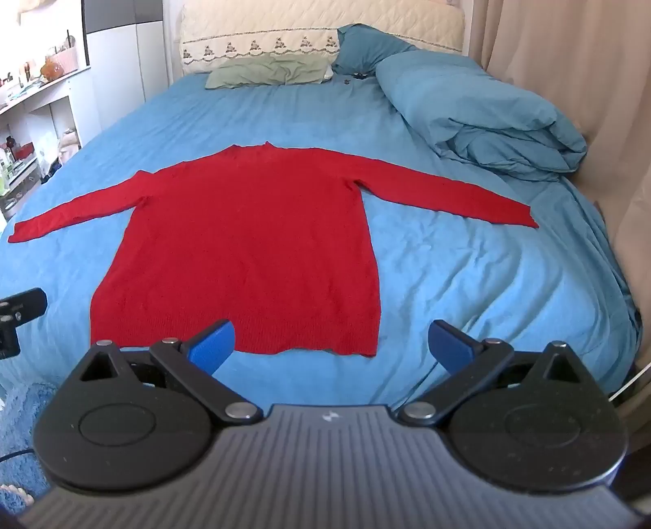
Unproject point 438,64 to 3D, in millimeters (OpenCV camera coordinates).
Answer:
(454, -811, 1034)

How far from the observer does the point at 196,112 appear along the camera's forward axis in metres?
1.075

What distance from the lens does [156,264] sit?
427 millimetres

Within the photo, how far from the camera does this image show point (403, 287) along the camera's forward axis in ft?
1.397

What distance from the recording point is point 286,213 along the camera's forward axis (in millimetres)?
544

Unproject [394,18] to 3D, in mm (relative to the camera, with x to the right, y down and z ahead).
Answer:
(375, -1387, 1338)

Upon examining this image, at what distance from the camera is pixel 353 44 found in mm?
1405

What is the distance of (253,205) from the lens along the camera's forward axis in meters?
0.557

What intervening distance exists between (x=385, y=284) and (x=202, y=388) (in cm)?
38.2

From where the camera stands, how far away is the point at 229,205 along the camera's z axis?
21.89 inches

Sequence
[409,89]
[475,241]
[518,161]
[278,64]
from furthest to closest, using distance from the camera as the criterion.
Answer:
[278,64], [409,89], [518,161], [475,241]

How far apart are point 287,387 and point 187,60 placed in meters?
1.997

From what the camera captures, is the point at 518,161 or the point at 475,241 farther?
the point at 518,161

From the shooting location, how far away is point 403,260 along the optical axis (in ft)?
1.534

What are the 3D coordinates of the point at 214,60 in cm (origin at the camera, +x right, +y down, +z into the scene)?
(-71.2, -120.0, 147.7)

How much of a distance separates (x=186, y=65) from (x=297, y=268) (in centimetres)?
182.8

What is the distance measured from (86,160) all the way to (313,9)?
1.438 meters

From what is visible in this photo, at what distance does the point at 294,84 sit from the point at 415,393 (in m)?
1.442

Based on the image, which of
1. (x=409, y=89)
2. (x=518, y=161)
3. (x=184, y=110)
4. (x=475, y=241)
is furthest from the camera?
(x=184, y=110)

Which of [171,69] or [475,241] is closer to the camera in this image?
[475,241]

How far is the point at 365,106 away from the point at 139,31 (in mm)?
1379

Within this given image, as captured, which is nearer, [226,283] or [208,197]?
[226,283]

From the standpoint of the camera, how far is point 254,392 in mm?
300
